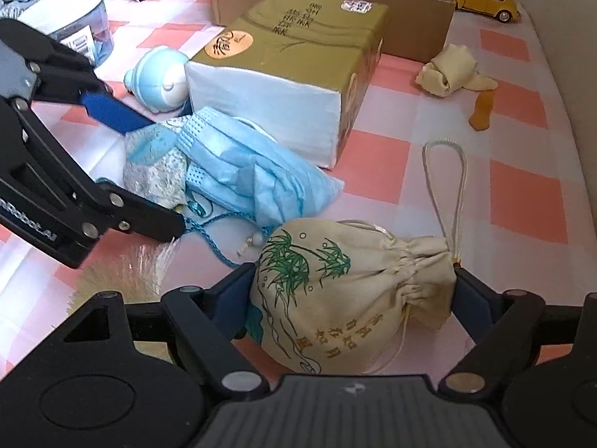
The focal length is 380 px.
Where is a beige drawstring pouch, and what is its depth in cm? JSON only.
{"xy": [335, 288], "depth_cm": 11.9}
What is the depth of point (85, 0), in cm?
25.4
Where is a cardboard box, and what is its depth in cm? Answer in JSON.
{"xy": [419, 20], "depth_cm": 29.1}
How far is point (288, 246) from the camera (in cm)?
12.5
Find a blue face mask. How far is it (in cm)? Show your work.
Pixel: (247, 173)
Opposite edges: (234, 210), (272, 139)
Span in the image = sqrt((272 - 234)^2 + (210 - 139)^2) = 81 px
Real span ≈ 4.2 cm
Depth = focal length * real span / span in the image = 380 * 4.2 / 81 = 19.7 cm
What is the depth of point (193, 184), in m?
0.193
